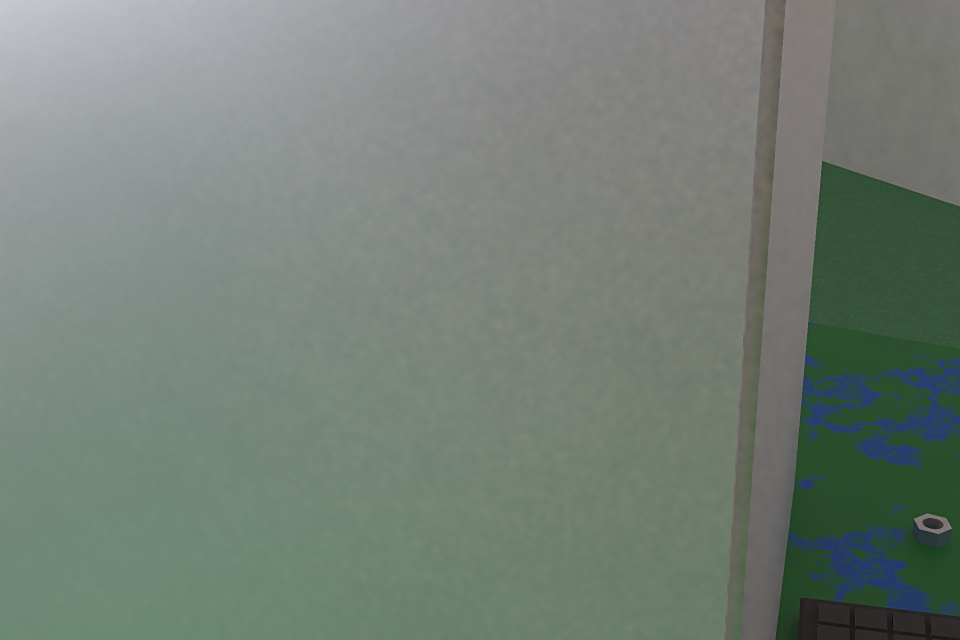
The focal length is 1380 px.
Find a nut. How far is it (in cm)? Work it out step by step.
Position in the image: (932, 530)
Edge pixels: (913, 526), (950, 535)
Apparent size = √((950 - 913)² + (535 - 526)²) = 38 px
Real size ≈ 2.1 cm
Distance from the camera = focal length · real size / apparent size = 1380 · 2.1 / 38 = 76.3 cm
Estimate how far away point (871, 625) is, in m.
0.72
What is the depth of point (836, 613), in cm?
73.2
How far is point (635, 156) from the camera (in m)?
0.28
